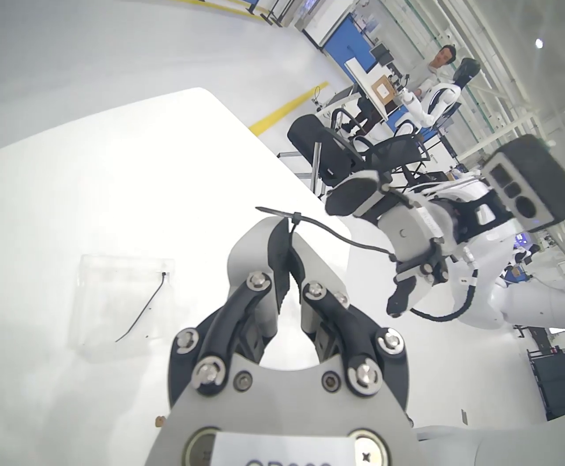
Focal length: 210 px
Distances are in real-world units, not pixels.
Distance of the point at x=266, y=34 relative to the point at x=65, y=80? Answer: 3164 millimeters
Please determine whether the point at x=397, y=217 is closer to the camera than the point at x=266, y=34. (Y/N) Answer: Y
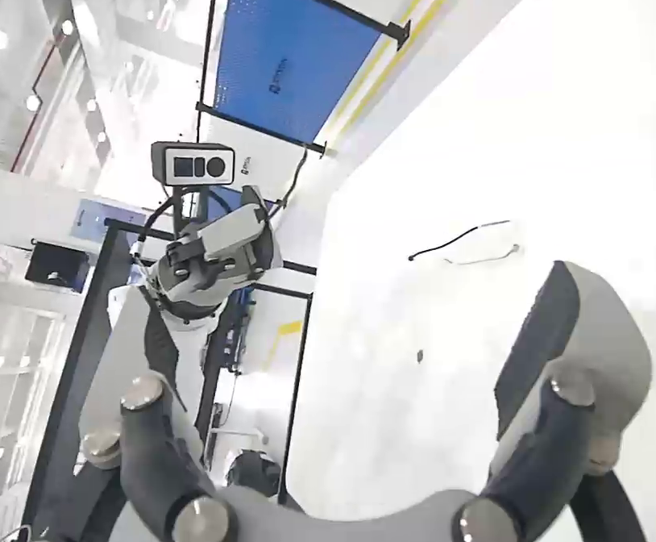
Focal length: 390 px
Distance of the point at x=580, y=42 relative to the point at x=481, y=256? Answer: 195 millimeters
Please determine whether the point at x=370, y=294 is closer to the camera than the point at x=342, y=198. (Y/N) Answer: Y
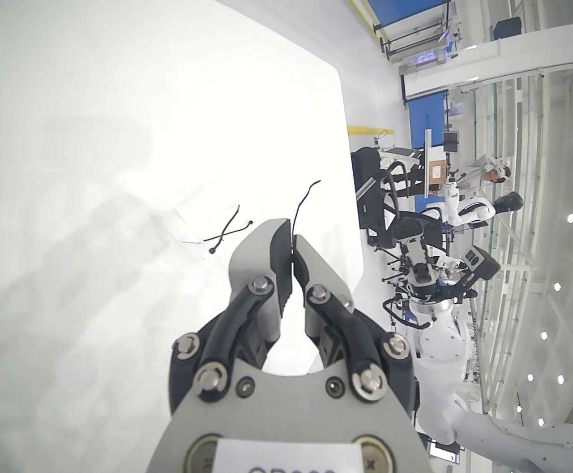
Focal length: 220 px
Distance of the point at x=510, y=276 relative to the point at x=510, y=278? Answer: 51 millimeters
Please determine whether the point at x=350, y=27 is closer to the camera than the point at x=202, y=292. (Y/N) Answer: N
